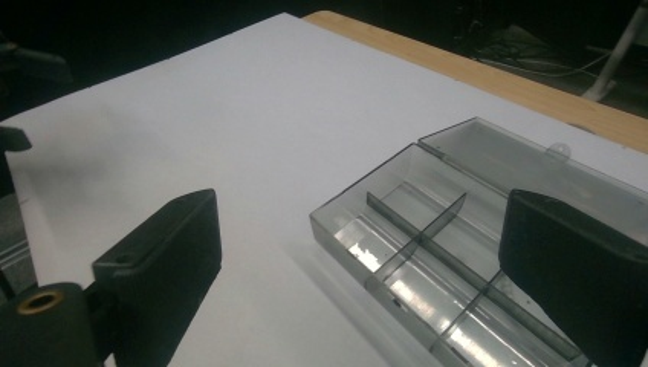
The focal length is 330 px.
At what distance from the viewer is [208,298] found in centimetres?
26.1

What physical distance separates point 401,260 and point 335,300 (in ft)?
0.194

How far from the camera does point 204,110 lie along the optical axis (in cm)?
45.1

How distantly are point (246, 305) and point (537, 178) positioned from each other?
0.287 metres

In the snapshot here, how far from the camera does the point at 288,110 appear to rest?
0.434 m

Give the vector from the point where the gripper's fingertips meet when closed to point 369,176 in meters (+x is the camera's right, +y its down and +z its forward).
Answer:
(0.029, -0.012, 0.168)

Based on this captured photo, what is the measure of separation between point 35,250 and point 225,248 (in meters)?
0.183

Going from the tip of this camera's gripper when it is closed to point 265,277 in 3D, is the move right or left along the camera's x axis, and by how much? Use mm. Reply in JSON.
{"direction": "left", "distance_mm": 56}

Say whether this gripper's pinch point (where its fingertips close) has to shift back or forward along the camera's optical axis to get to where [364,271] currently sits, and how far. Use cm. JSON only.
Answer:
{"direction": "forward", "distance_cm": 11.3}

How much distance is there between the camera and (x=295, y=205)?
321mm

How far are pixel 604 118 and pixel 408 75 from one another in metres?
0.242

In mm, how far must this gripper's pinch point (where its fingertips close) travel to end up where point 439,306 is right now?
170

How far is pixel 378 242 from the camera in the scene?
11.13 inches

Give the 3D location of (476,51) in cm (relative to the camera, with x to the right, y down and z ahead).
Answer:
(87.4, -75.6, 189.3)

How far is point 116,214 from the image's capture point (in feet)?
1.084

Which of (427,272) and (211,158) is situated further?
(211,158)

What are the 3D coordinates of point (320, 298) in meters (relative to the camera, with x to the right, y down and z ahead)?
(-0.003, 0.089, 0.255)

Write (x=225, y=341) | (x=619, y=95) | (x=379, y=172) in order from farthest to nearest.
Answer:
(x=619, y=95), (x=379, y=172), (x=225, y=341)

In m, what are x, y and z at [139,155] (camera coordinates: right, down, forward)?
(-0.219, -0.033, 0.395)

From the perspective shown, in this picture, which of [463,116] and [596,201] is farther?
[463,116]

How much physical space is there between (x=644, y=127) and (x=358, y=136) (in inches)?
13.01

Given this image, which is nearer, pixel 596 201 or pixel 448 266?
pixel 448 266

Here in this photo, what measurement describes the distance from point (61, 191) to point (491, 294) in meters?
0.429

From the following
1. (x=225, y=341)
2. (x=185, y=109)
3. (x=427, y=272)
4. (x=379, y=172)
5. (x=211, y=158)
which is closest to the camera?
(x=225, y=341)

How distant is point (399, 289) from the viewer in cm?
25.1

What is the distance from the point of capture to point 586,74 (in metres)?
1.651

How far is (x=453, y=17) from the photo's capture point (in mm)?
1776
